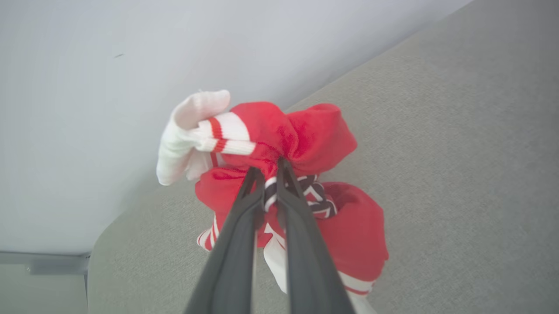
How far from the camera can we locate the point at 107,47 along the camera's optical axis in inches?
12.44

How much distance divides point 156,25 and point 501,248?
55.4cm

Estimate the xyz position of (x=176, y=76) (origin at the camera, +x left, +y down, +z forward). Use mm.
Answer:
(195, -141, 402)

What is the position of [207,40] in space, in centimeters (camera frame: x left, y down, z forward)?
(12.8, -19.9, 38.2)

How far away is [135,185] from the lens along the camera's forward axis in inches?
22.34

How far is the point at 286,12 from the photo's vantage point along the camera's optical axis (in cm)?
41.1

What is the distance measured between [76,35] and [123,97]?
0.381 ft

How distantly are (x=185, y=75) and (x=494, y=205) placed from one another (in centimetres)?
52.0

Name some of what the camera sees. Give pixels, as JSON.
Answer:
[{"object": "garment", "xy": [306, 139]}]

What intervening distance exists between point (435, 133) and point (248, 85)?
37.9 centimetres

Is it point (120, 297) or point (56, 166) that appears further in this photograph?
point (56, 166)

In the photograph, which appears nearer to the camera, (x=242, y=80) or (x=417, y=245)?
(x=417, y=245)

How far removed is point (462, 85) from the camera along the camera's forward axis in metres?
0.338

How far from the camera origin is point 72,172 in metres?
0.443

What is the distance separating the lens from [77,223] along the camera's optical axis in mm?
568

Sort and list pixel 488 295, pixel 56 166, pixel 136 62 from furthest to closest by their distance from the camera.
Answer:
pixel 56 166, pixel 136 62, pixel 488 295

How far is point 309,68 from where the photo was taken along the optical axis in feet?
1.798

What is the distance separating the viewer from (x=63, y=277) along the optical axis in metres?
0.640
